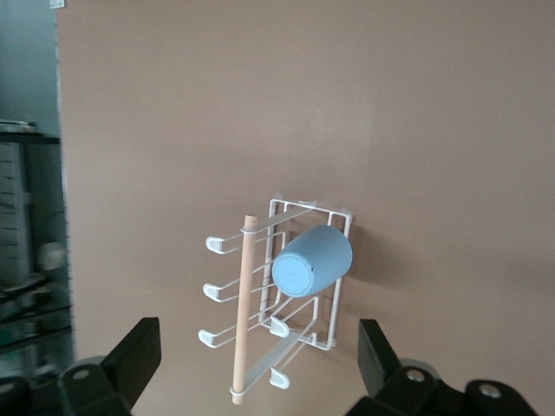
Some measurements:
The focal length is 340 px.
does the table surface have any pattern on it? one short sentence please no, it's a plain beige-brown surface with no obvious pattern.
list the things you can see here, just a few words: white wire rack, blue cup, black gripper fingers
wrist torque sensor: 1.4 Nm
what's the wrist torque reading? 1.4 Nm
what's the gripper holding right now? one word nothing
Depth check: which is nearer the camera, the point at (342, 365) or the point at (111, 173)? The point at (342, 365) is closer to the camera.
